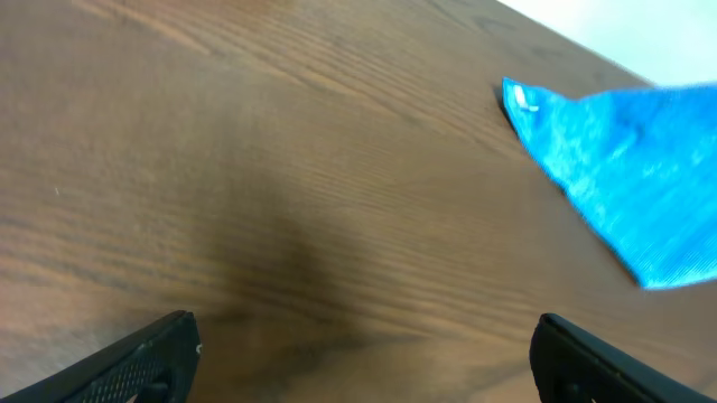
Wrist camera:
### Which is further into the scene, the surface at (x=163, y=115) or the surface at (x=360, y=55)?
surface at (x=360, y=55)

### Please identify which of the surface at (x=245, y=41) and the surface at (x=182, y=275) is nearest the camera.
surface at (x=182, y=275)

### Distance of the surface at (x=245, y=41) relative to the surface at (x=360, y=55)? Use mm.
105

### Does the surface at (x=174, y=85) sit beyond the 90 mm mark from the camera? Return a boolean.
True

### Compute the depth of the surface at (x=313, y=83) in camera coordinates. Use mm.
290

### How far into the scene is the surface at (x=111, y=200), counting from the camera? Use mm.
184

